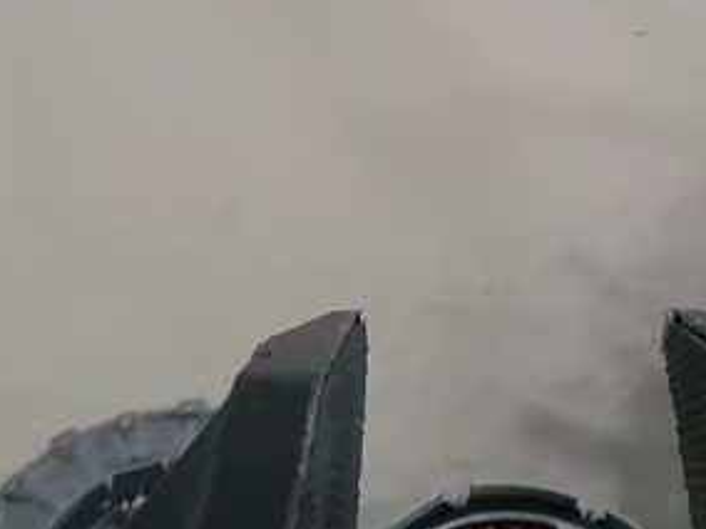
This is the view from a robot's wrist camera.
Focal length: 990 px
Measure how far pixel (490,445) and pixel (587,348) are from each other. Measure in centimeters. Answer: 5.8 cm
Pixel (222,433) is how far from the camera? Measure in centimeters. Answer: 7.6 cm
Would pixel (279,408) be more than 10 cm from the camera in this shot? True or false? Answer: false
